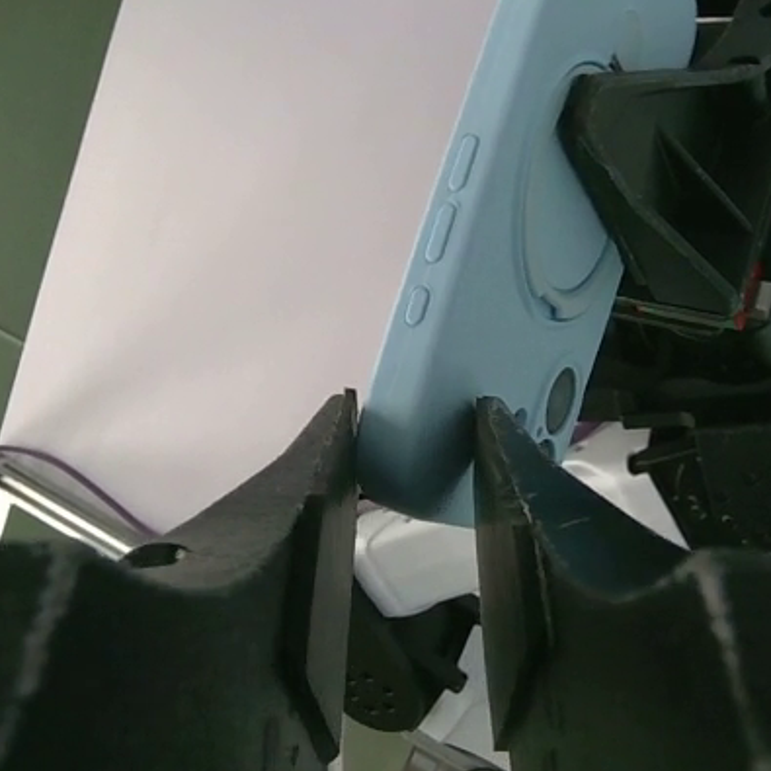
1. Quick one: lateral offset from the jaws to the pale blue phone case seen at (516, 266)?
2.0cm right
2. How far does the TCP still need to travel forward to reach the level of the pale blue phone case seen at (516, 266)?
approximately 2.6cm
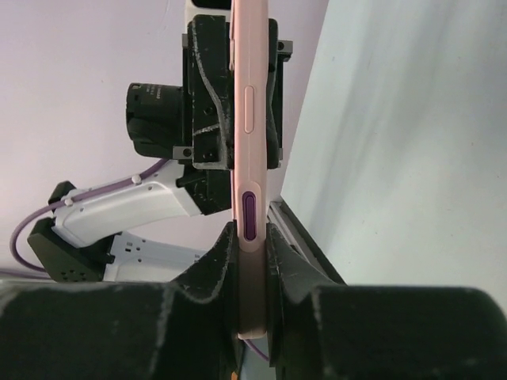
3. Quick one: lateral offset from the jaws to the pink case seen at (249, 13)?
0.2cm left
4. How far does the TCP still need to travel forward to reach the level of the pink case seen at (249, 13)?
approximately 4.6cm
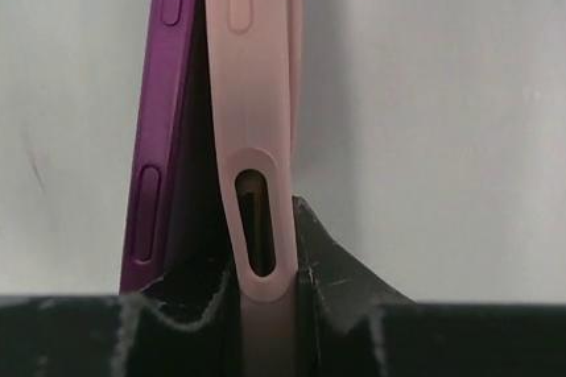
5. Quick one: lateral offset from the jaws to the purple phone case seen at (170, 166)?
1.7cm left
